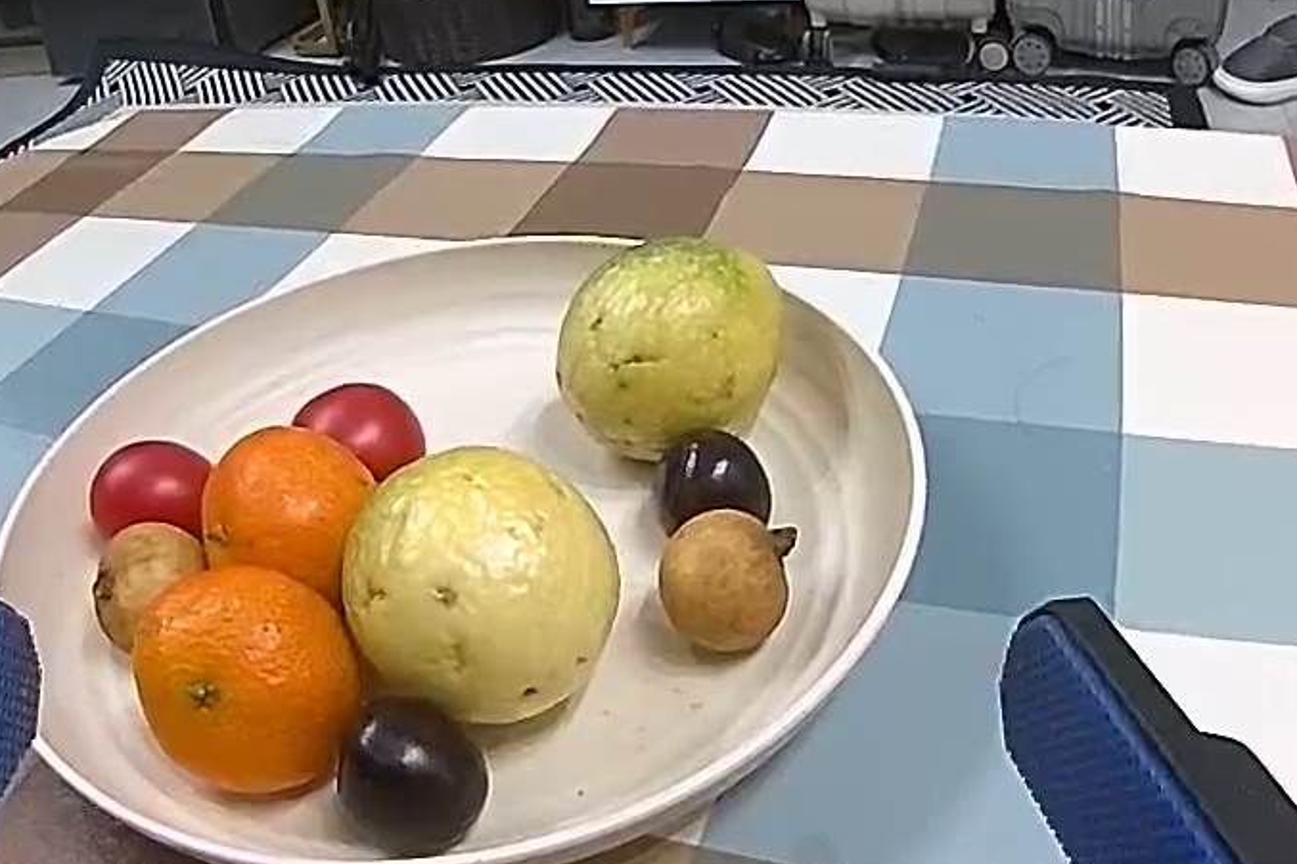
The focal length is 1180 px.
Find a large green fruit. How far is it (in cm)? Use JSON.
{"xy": [481, 583], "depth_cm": 20.2}
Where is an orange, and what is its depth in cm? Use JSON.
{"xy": [248, 669], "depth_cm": 20.8}
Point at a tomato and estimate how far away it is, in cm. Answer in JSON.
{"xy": [364, 418], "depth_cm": 27.5}
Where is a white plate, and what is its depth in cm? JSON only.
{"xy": [661, 730], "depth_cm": 22.0}
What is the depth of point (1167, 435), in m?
0.269
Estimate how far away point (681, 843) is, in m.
0.200
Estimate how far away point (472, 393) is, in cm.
33.2
